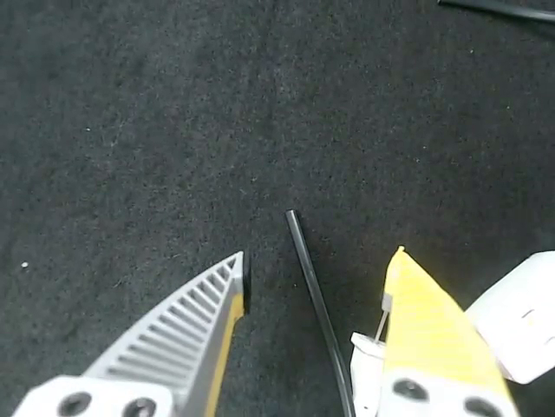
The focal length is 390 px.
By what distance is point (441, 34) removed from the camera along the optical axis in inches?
7.23

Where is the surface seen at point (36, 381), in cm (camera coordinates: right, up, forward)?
(-9.3, -7.2, 15.9)

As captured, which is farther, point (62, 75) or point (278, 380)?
point (62, 75)

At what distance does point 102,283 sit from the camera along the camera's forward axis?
0.165m

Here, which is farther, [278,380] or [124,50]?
[124,50]

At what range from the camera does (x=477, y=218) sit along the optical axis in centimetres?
16.9

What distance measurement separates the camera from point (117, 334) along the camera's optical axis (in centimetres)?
16.2

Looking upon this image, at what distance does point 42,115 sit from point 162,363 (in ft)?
0.470

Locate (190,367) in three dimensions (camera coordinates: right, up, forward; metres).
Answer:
(-0.016, -0.034, 0.083)

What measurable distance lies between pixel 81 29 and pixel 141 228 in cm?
9.8

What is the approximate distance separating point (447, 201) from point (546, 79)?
0.075 m

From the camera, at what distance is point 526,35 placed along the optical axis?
0.602 ft

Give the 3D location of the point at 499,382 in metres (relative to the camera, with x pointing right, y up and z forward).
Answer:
(0.045, -0.035, 0.076)

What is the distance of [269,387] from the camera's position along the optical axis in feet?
0.519

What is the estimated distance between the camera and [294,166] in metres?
0.173

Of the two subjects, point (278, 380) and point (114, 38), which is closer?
point (278, 380)

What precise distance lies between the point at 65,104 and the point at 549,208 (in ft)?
0.714

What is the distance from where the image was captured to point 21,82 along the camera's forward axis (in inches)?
7.10

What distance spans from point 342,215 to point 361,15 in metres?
0.095

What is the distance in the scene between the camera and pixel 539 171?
0.173 meters

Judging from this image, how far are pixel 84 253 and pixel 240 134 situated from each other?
0.084 meters
